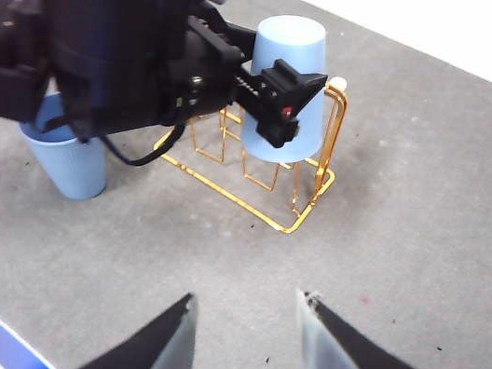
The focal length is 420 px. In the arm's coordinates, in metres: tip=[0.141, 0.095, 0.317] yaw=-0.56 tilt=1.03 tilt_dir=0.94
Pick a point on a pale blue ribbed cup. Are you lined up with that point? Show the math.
Pale blue ribbed cup: pixel (294, 39)
Where the gripper would land, going straight down: below the picture
Error right in the picture: about 0.031 m
Error up in the picture: about 0.235 m
Picture right, in the arm's axes = (cos(yaw), sin(yaw)) = (cos(-0.56), sin(-0.56)) = (0.847, -0.531)
Picture up, in the arm's axes = (-sin(yaw), cos(yaw)) = (0.531, 0.847)
Move = error right * picture right + error up * picture up = 0.031 * (0.847, -0.531) + 0.235 * (0.531, 0.847) = (0.151, 0.183) m
New position = tip + move = (0.141, 0.095) + (0.151, 0.183) = (0.292, 0.278) m
Distance to move = sqrt(0.151^2 + 0.183^2) = 0.237 m
Lined up (within 0.02 m)? 0.237 >= 0.02, so no
